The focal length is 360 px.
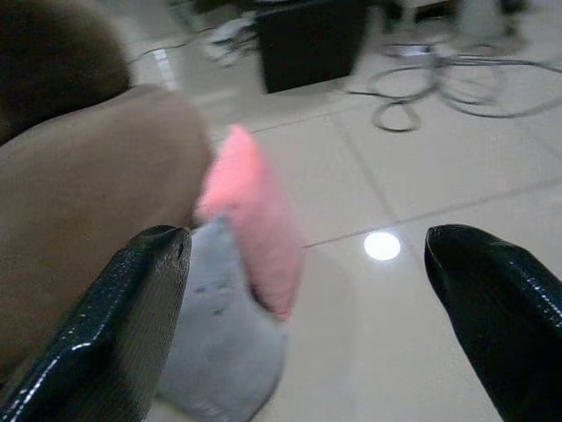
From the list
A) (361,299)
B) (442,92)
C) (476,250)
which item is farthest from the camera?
(442,92)

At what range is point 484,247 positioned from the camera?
0.259 feet

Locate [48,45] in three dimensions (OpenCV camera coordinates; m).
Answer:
(-0.491, -0.346, 0.757)

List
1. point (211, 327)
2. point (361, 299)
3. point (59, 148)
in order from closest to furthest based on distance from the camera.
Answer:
point (211, 327), point (59, 148), point (361, 299)

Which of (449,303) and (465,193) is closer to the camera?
(449,303)

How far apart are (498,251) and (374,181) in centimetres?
101.8

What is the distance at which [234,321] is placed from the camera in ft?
1.874

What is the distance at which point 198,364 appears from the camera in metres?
0.519

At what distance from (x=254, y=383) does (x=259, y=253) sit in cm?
22.8

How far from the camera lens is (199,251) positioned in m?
0.536

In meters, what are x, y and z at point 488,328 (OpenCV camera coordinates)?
(0.044, 0.026, 0.075)

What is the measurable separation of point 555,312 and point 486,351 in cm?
2.3

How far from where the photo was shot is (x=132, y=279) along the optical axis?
2.62 inches

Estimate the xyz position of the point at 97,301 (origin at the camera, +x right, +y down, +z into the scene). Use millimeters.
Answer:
(-31, 16, 61)

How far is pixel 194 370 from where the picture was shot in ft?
1.697

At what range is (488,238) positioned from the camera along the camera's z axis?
8.3 cm

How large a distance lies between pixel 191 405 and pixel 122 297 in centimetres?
56.4

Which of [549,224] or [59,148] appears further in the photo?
[549,224]

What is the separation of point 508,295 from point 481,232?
2.3 cm

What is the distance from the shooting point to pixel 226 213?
60.5cm

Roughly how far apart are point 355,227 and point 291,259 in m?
0.256

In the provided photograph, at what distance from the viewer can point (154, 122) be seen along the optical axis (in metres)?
0.734
